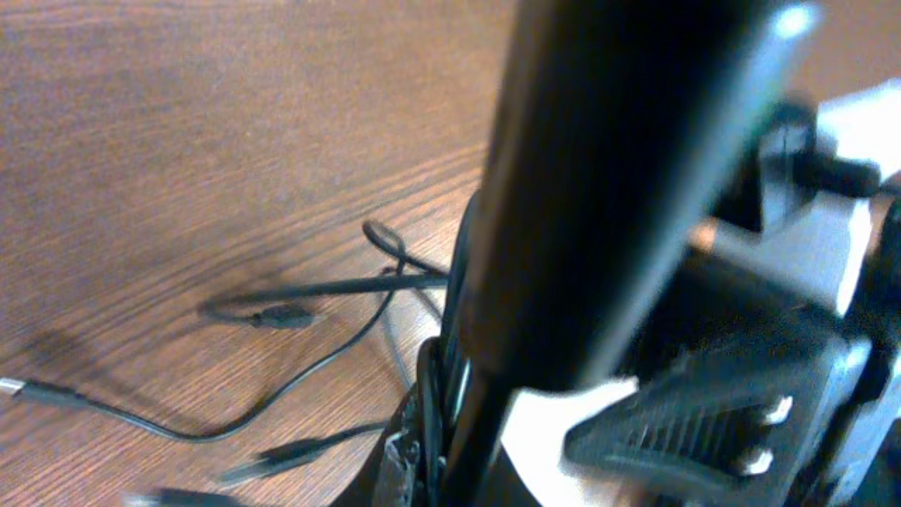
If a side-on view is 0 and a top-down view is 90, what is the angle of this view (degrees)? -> 48 degrees.
